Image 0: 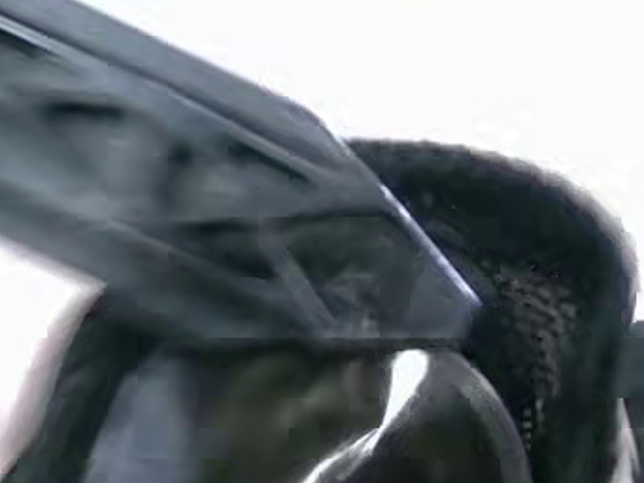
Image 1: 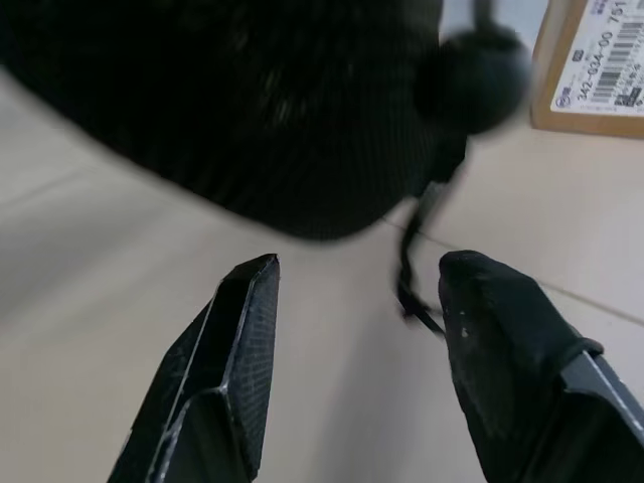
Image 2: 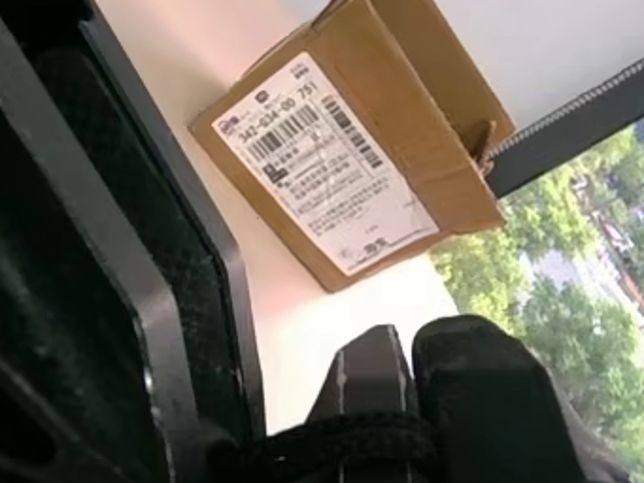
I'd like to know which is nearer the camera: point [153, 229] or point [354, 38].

Point [153, 229]

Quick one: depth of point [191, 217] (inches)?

3.0 in

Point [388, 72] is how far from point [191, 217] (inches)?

10.2 in

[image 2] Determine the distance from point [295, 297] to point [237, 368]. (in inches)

12.3 in

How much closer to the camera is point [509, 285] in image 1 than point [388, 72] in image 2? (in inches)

9.8 in

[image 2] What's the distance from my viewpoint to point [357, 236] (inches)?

14.5 in

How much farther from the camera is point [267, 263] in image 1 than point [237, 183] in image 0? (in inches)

0.8 in

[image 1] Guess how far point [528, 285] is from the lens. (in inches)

2.9 in

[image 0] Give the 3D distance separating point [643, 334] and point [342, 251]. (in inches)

1.4 in

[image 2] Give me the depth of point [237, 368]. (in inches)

3.0 in

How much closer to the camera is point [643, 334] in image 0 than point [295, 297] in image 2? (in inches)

12.2 in

